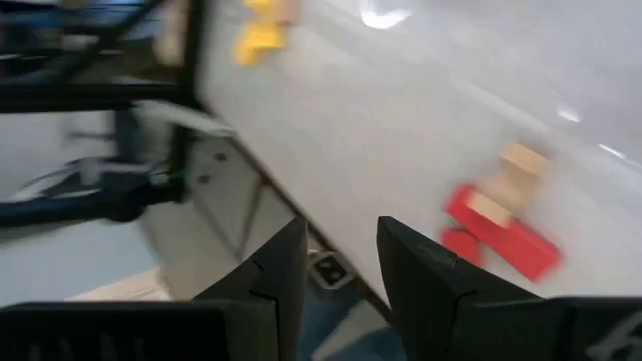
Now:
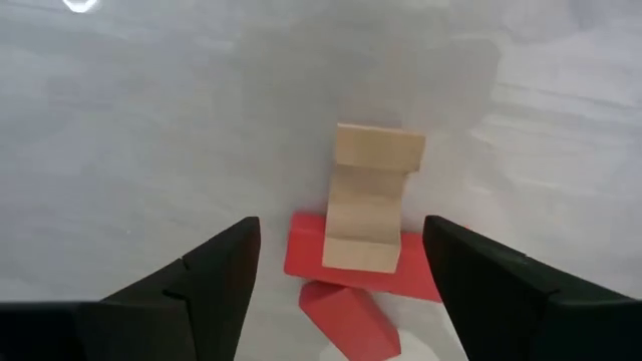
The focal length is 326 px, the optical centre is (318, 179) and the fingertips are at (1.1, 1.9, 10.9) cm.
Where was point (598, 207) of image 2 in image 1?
out of view
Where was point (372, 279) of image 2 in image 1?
[488, 228]
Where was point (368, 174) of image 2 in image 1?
[515, 174]
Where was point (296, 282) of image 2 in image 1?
[444, 219]
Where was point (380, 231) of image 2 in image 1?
[506, 201]
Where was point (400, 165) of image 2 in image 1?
[534, 171]
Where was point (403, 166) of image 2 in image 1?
[535, 172]
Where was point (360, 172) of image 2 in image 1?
[513, 167]
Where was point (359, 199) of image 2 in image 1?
[504, 182]
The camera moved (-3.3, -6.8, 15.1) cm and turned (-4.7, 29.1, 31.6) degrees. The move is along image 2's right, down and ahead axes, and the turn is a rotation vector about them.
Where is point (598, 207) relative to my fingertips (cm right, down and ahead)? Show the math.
In image 1: out of view, so can't triangulate
Depth ≈ 14.7 cm
Right of the camera ≈ 12.8 cm
Down from the camera ≈ 1.3 cm
Offset = (right, down, depth) − fingertips = (12.8, 1.3, 14.7) − (1.1, 1.9, 10.9) = (11.7, -0.6, 3.8) cm
Between the fingers? no
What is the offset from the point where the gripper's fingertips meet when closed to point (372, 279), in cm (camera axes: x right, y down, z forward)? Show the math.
In image 1: (488, 228)
Lens distortion: small
With the camera's turn undone = (488, 228) rotated by (4.7, -29.1, -31.6) degrees = (310, 155)
Shift in y = 155 − 279 = -124 px
Pixels from centre = 155 − 179 = -24 px
Depth = (focal length × move down − pixels from centre × move ahead) / shift = (326 × (-6.8) − (-24) × 15.1) / (-124) = (-2216.8 − (-362.4)) / (-124) = -1854.4 / (-124) = 15.0 cm
Right of the camera = (x − centre x) × depth / focal length = (372 − 318) × 15.0 / 326 = 2.5 cm
Down from the camera = (y − centre y) × depth / focal length = (279 − 179) × 15.0 / 326 = 4.6 cm
Offset = (right, down, depth) − fingertips = (2.5, 4.6, 15.0) − (1.1, 1.9, 10.9) = (1.4, 2.7, 4.1) cm
Between the fingers? no
